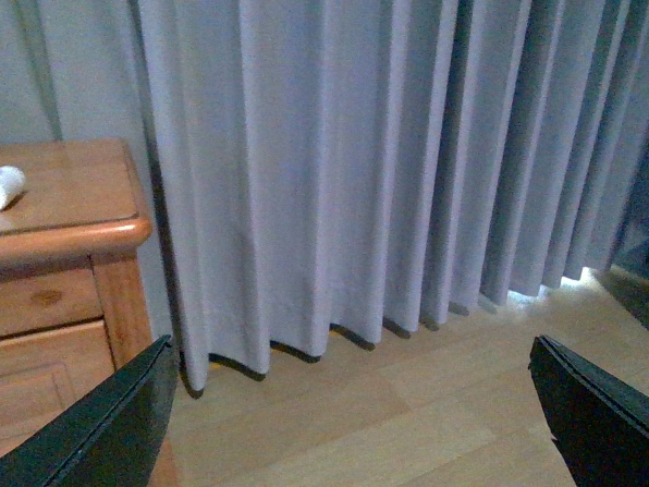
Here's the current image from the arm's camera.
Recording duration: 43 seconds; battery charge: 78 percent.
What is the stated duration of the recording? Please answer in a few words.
43 seconds

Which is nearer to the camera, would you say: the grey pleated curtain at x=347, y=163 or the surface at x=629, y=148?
the grey pleated curtain at x=347, y=163

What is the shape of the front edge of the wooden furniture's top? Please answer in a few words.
Smooth and rounded

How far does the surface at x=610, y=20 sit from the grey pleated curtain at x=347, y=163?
0.696 m

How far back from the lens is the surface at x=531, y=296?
1.219 m

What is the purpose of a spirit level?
A spirit level is used to check whether a surface is perfectly horizontal or vertical.

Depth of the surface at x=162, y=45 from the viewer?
0.643 m

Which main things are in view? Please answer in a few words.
Curtain, wooden cabinet, floor, white object, gripper fingers

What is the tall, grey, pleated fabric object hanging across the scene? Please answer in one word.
Curtain

